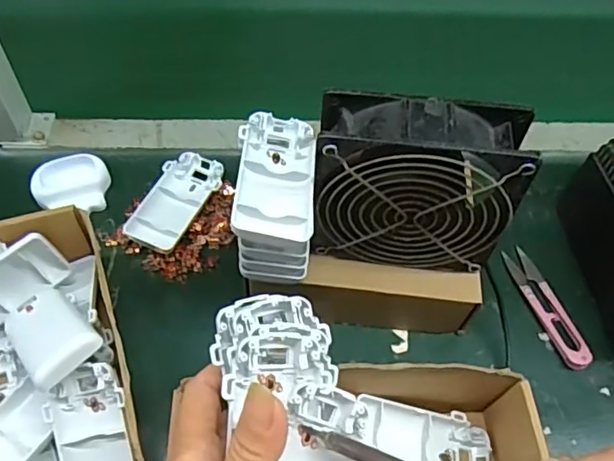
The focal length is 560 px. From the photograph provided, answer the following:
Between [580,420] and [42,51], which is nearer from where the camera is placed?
[580,420]

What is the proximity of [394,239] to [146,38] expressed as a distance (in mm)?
595

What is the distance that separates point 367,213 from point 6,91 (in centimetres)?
32.6

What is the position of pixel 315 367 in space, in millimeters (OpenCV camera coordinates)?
(4, 67, 275)

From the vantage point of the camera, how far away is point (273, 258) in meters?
0.357

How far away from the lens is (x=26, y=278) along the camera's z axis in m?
0.386

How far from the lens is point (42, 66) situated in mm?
731

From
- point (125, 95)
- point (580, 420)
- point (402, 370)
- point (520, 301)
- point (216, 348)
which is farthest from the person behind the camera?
point (125, 95)

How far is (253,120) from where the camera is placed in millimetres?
354

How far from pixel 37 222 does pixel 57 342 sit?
9.7cm

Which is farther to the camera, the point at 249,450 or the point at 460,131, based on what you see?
the point at 460,131

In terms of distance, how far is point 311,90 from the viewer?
90.1cm

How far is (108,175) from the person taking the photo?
1.548ft

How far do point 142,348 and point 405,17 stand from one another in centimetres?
65.6

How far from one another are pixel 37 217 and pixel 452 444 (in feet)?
1.051

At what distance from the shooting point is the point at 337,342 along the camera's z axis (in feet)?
1.354

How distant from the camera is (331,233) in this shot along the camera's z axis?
0.368 m

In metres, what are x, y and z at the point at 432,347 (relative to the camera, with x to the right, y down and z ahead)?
(0.093, 0.086, 0.420)

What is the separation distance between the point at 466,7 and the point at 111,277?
644 millimetres

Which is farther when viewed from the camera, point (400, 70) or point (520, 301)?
point (400, 70)

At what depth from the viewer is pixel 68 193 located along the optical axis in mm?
457

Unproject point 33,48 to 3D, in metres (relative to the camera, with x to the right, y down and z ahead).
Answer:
(-0.358, -0.237, 0.714)

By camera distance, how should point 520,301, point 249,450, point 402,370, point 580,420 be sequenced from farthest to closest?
1. point 520,301
2. point 580,420
3. point 402,370
4. point 249,450
